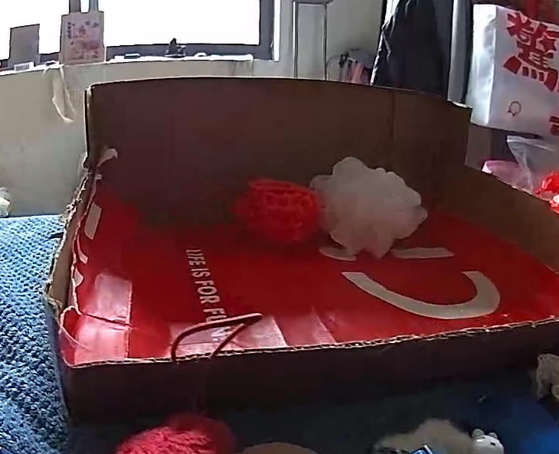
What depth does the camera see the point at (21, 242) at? 376 mm
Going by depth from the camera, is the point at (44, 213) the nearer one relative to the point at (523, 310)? nope
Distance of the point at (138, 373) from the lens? 172 mm
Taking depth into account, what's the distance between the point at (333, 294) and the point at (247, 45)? 1852 mm
